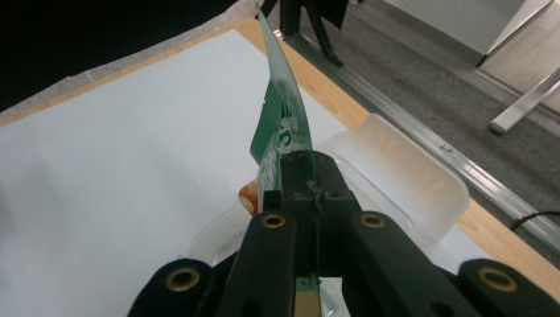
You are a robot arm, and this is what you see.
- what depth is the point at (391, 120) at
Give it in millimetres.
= 1238
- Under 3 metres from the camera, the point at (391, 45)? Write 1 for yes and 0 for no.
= 1
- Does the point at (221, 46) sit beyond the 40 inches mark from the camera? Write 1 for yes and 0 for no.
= 0
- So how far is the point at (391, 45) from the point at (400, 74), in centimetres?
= 21.6
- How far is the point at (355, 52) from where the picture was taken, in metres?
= 1.476
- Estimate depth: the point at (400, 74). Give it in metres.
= 1.391
